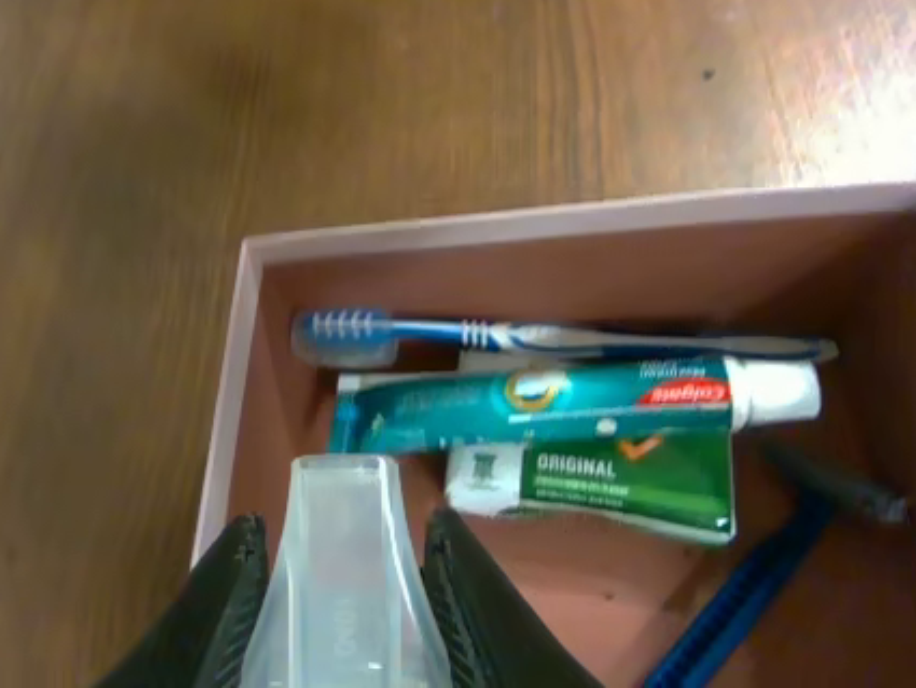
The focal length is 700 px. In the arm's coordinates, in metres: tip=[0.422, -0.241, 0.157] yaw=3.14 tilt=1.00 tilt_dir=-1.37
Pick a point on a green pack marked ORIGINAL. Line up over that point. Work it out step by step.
Green pack marked ORIGINAL: pixel (589, 484)
Where the gripper would land: (492, 635)
Gap right in the image ≈ 0.037 m
Gap up in the image ≈ 0.040 m
Image right, in the arm's axes = (cos(yaw), sin(yaw)) = (cos(3.14), sin(3.14)) = (-1.000, 0.002)
Image up, in the arm's axes = (-sin(yaw), cos(yaw)) = (-0.002, -1.000)
Move = gap right * image right + gap up * image up = 0.037 * (-1.000, 0.002) + 0.040 * (-0.002, -1.000) = (-0.037, -0.040) m
Goal = tip + move = (0.422, -0.241) + (-0.037, -0.040) = (0.385, -0.281) m
Distance to move = sqrt((-0.037)^2 + (-0.040)^2) = 0.054 m
Already lined up (within 0.02 m)? 0.054 >= 0.02, so no
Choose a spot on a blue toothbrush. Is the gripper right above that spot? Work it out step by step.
Blue toothbrush: pixel (526, 333)
Where the gripper would land: (492, 635)
Gap right in the image ≈ 0.024 m
Gap up in the image ≈ 0.095 m
Image right, in the arm's axes = (cos(yaw), sin(yaw)) = (cos(3.14), sin(3.14)) = (-1.000, 0.002)
Image up, in the arm's axes = (-sin(yaw), cos(yaw)) = (-0.002, -1.000)
Move = gap right * image right + gap up * image up = 0.024 * (-1.000, 0.002) + 0.095 * (-0.002, -1.000) = (-0.024, -0.095) m
Goal = tip + move = (0.422, -0.241) + (-0.024, -0.095) = (0.398, -0.336) m
Distance to move = sqrt((-0.024)^2 + (-0.095)^2) = 0.098 m
Lined up (within 0.02 m)? 0.098 >= 0.02, so no
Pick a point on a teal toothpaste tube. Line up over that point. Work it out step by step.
Teal toothpaste tube: pixel (567, 402)
Where the gripper would land: (492, 635)
Gap right in the image ≈ 0.034 m
Gap up in the image ≈ 0.061 m
Image right, in the arm's axes = (cos(yaw), sin(yaw)) = (cos(3.14), sin(3.14)) = (-1.000, 0.002)
Image up, in the arm's axes = (-sin(yaw), cos(yaw)) = (-0.002, -1.000)
Move = gap right * image right + gap up * image up = 0.034 * (-1.000, 0.002) + 0.061 * (-0.002, -1.000) = (-0.034, -0.061) m
Goal = tip + move = (0.422, -0.241) + (-0.034, -0.061) = (0.388, -0.302) m
Distance to move = sqrt((-0.034)^2 + (-0.061)^2) = 0.070 m
Already lined up (within 0.02 m)? 0.070 >= 0.02, so no
